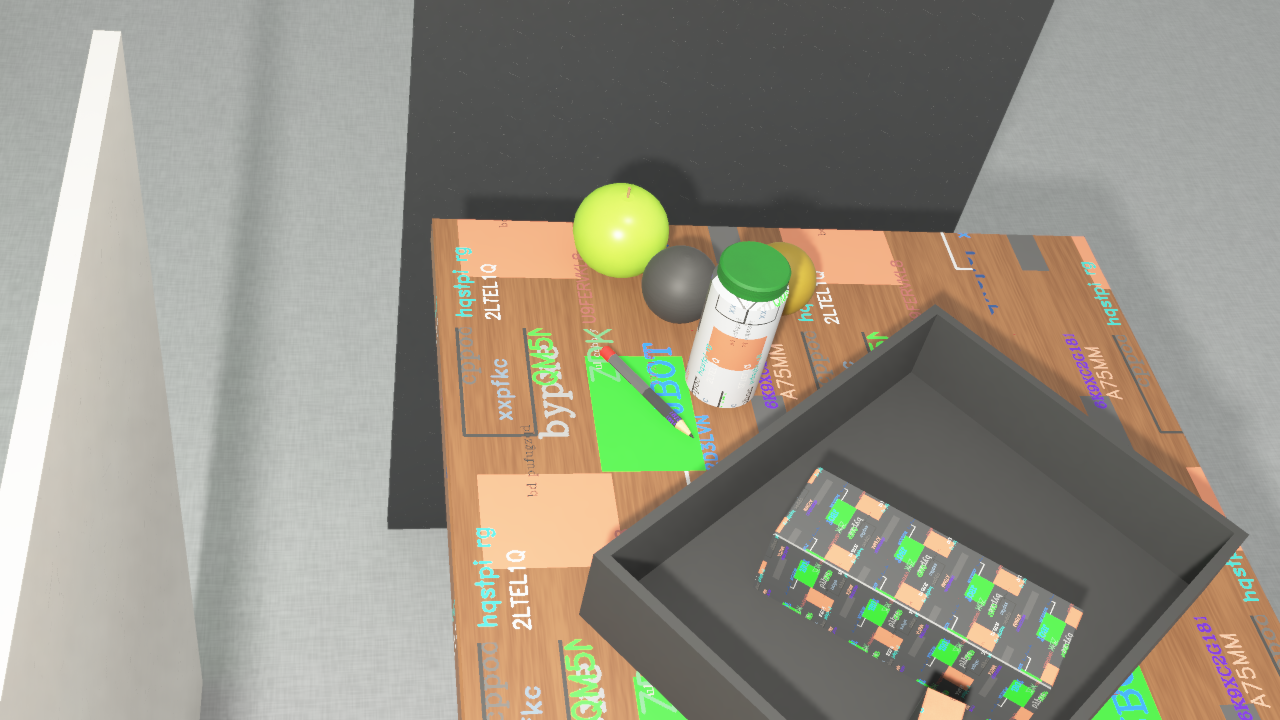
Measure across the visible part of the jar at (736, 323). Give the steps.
Actual size ~ 5.8 cm
Opposite edges: (702, 312), (773, 336)
Size in pixels = sqrt((773 - 702)**2 + (336 - 312)**2) = 75 px
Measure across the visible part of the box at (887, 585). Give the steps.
Actual size ~ 21.0 cm
Opposite edges: (778, 526), (1055, 676)
Size in pixels = sqrt((1055 - 778)**2 + (676 - 526)**2) = 315 px
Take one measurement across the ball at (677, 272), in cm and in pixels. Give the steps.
Actual size ~ 6.4 cm
Opposite edges: (664, 319), (685, 246)
Size in pixels = sqrt((685 - 664)**2 + (319 - 246)**2) = 76 px
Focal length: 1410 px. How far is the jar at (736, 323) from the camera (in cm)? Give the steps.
Depth = focal length * actual size / size in pixels = 1410 * 5.8 / 75 = 109.0 cm
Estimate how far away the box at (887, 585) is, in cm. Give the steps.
Depth = focal length * actual size / size in pixels = 1410 * 21.0 / 315 = 94.0 cm
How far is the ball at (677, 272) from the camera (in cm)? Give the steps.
Depth = focal length * actual size / size in pixels = 1410 * 6.4 / 76 = 118.7 cm
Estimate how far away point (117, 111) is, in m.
1.07
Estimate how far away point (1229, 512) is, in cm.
229.0
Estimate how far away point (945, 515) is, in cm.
111.5
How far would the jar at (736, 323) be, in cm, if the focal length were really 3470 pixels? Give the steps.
Depth = focal length * actual size / size in pixels = 3470 * 5.8 / 75 = 268.3 cm
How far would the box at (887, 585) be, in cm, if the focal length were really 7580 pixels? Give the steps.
Depth = focal length * actual size / size in pixels = 7580 * 21.0 / 315 = 505.3 cm
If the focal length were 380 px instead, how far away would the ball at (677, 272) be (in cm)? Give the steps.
Depth = focal length * actual size / size in pixels = 380 * 6.4 / 76 = 32.0 cm
